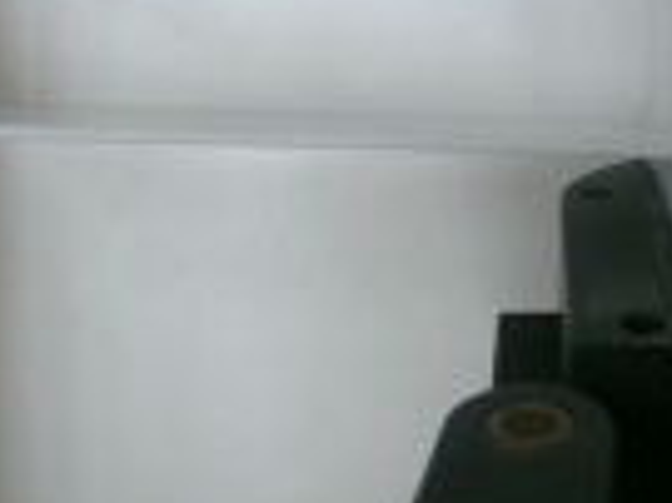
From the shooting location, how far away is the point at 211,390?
189 millimetres

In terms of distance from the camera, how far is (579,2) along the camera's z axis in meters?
0.17

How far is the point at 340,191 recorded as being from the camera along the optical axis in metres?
0.18

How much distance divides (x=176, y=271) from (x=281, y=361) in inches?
0.89

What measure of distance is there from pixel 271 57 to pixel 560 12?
0.05 meters

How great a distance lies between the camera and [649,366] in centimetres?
8.0

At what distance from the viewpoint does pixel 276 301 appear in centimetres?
18.5

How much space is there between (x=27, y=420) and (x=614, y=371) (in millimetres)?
136

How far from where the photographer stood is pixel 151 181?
18.7 centimetres

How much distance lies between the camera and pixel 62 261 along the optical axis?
0.19 metres

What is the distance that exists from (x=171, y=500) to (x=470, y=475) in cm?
13.1

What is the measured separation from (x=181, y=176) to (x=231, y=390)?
0.119 feet

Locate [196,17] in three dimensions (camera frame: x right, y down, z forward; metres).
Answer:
(-0.022, -0.039, 0.185)

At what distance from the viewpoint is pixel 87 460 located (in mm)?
194

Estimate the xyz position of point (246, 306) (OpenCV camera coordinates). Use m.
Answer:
(-0.014, 0.009, 0.186)

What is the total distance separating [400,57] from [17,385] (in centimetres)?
8.4

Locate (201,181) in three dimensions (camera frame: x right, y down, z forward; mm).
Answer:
(-21, -12, 185)

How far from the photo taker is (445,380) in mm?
181
